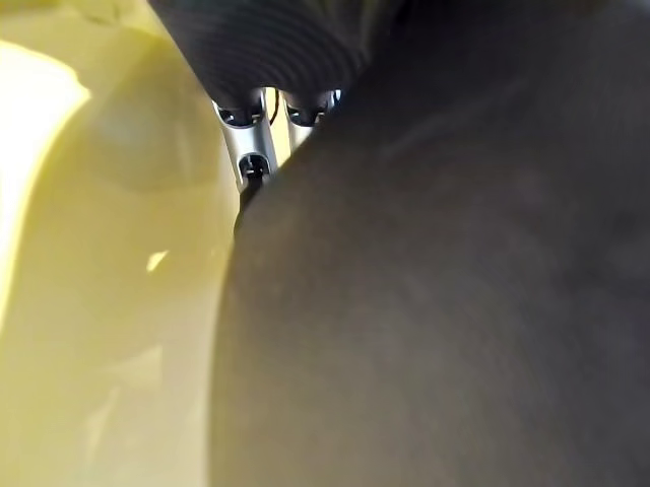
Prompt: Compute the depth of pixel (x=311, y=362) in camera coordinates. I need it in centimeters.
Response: about 6.3 centimeters

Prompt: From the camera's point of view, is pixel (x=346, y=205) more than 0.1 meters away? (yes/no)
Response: no

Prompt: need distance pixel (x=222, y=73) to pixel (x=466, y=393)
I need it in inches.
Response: about 3.4 inches

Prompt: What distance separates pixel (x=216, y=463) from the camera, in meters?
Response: about 0.077 meters

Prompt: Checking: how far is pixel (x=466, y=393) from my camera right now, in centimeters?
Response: about 4.0 centimeters

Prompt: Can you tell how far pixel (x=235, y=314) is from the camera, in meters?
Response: about 0.086 meters

